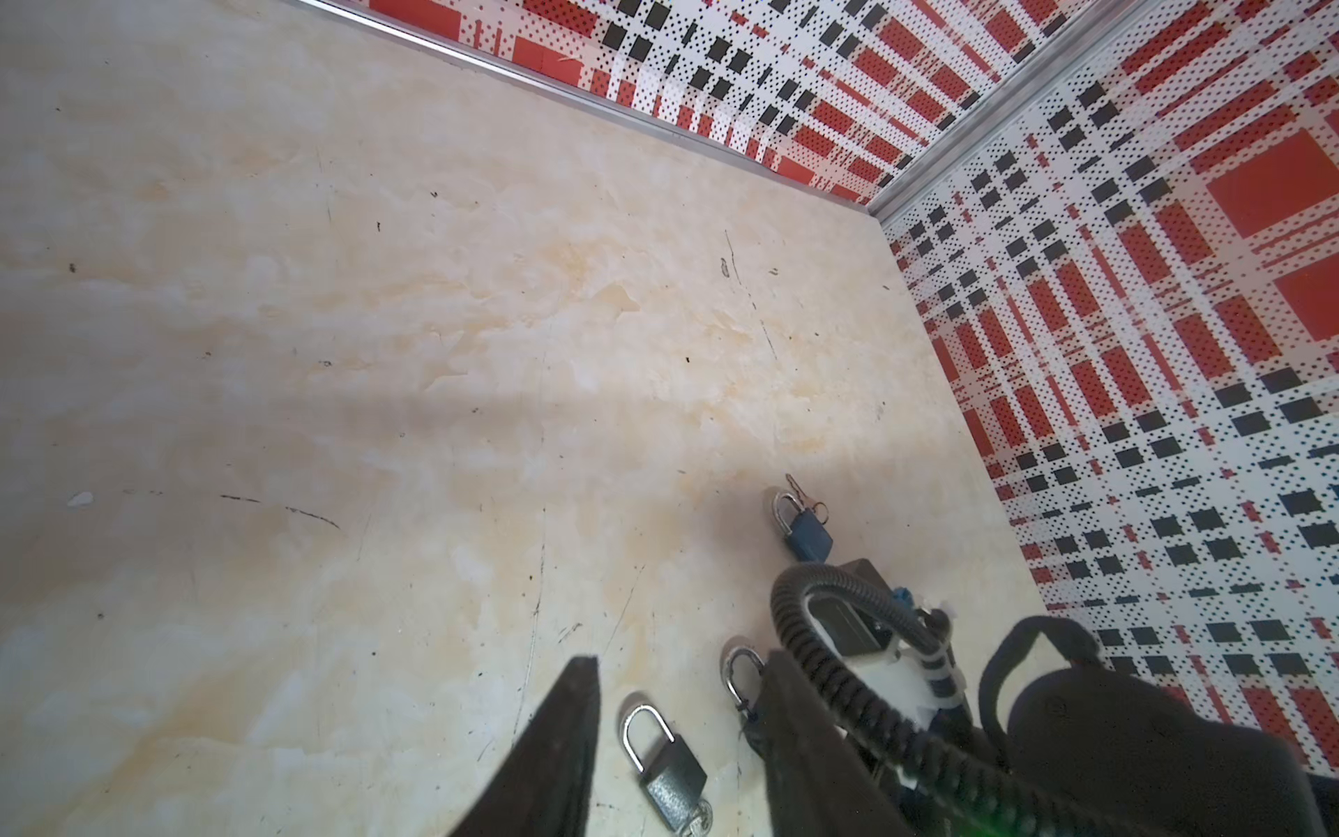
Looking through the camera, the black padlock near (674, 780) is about 10.2 in away.
